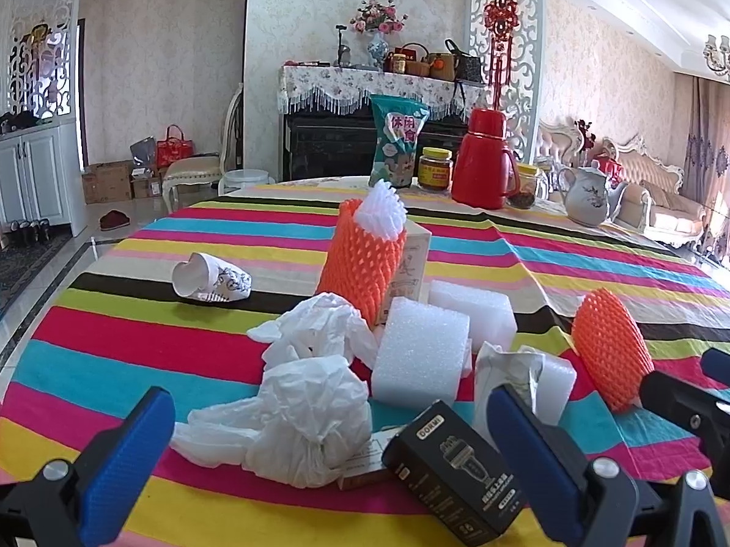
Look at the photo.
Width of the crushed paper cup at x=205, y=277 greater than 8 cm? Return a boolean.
false
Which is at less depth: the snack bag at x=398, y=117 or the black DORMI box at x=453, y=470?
The black DORMI box is closer to the camera.
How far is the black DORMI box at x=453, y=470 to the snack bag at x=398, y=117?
83.8 cm or so.
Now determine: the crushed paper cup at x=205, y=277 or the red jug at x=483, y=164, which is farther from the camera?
The red jug is further away.
